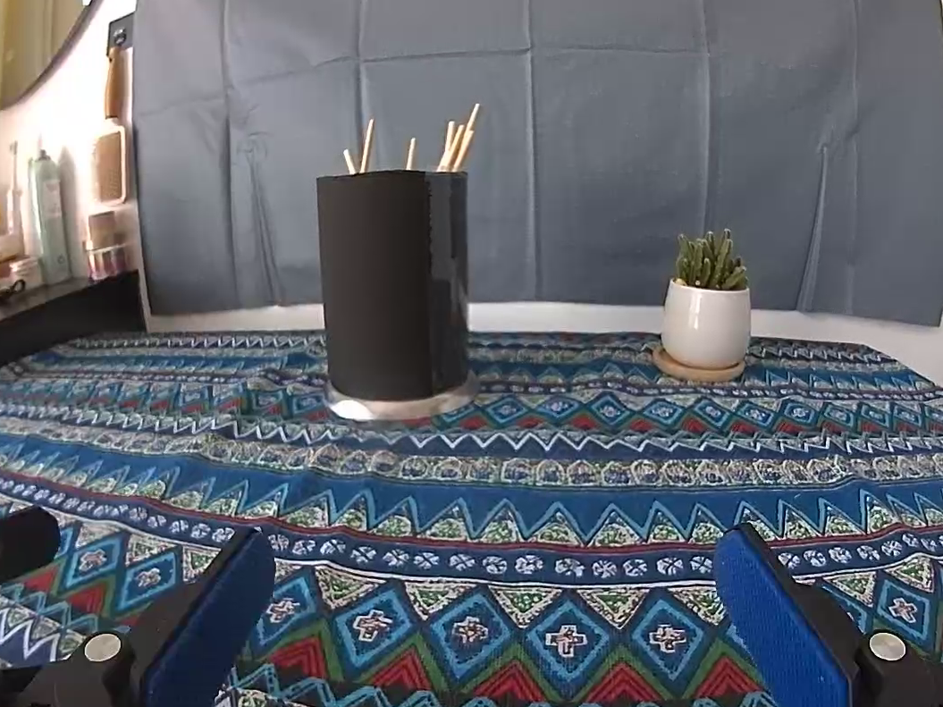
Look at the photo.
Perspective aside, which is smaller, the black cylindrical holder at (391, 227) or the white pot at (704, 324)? the white pot
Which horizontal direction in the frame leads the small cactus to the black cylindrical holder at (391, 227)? left
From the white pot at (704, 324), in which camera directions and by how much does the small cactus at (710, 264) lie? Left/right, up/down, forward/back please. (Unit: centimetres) right 0.9 cm; up 5.1 cm; forward 0.3 cm
